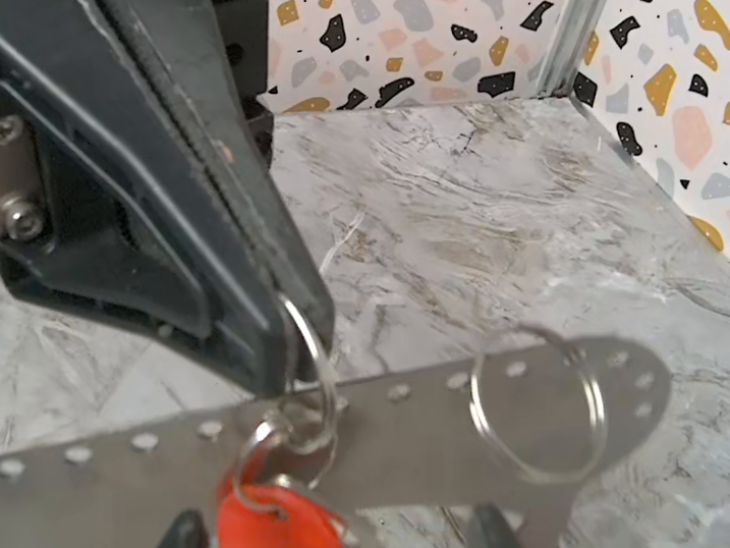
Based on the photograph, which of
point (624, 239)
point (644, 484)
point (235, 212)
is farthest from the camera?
point (624, 239)

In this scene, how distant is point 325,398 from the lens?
109 mm

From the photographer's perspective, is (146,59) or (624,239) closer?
(146,59)

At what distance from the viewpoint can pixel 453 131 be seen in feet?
2.53

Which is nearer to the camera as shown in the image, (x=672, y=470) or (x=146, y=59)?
(x=146, y=59)

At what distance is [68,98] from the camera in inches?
3.95

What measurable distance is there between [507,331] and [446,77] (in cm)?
39.3

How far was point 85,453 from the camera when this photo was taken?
0.11m

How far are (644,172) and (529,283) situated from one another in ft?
0.88

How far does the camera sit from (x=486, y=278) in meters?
0.63

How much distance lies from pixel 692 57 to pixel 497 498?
734mm

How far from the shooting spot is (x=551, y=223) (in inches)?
27.50

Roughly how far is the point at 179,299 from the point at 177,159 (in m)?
0.02

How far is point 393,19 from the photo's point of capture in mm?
780

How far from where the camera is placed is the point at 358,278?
59.6 centimetres

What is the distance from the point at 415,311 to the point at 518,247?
0.14 meters

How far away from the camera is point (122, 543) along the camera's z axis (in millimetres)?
126

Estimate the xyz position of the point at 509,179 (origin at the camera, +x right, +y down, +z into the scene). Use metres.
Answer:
(0.154, -0.098, 0.733)

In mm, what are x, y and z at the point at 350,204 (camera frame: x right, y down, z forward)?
(-14, -66, 657)

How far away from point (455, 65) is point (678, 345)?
415 mm

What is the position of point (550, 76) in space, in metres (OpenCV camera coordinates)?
(0.248, -0.250, 0.899)

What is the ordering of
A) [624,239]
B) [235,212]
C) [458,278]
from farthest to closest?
[624,239], [458,278], [235,212]

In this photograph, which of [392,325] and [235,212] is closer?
[235,212]
